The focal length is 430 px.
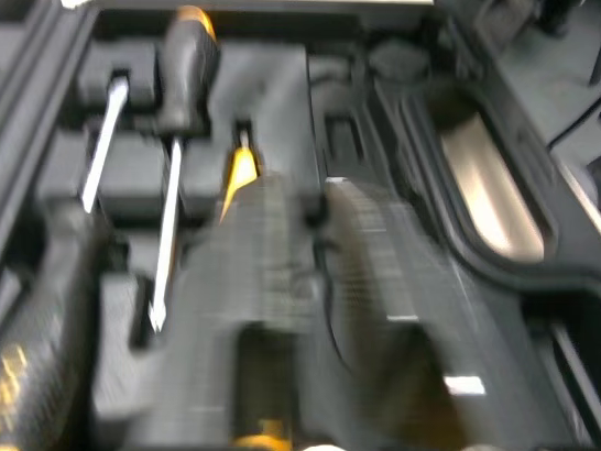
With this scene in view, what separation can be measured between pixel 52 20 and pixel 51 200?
4.54 inches

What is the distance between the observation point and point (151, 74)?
0.177 meters

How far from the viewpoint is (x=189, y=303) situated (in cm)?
6.1

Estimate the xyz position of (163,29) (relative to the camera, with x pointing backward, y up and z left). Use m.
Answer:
(-0.206, 0.096, 0.067)

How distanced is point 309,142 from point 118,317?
9.1 centimetres

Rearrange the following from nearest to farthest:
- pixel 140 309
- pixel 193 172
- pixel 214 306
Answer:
pixel 214 306 < pixel 140 309 < pixel 193 172

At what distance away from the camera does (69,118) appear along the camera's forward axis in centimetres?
16.3

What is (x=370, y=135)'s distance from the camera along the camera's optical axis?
178 millimetres

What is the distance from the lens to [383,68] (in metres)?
0.199

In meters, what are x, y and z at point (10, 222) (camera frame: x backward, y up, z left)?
(-0.123, 0.001, 0.086)

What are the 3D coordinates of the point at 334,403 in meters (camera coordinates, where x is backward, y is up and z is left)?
(-0.081, -0.033, -0.006)

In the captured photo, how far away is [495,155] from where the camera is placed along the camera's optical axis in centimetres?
16.9

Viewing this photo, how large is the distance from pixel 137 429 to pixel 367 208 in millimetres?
50

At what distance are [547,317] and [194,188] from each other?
11.5cm

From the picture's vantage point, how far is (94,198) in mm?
135

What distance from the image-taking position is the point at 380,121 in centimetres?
17.9

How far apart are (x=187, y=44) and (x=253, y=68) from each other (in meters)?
0.030

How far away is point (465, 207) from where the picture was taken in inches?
5.63

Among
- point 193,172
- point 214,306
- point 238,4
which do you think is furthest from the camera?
point 238,4

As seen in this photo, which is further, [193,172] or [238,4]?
[238,4]

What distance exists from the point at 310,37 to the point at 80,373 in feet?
0.601

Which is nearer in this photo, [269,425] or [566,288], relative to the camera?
[269,425]

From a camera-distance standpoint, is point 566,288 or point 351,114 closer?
point 566,288
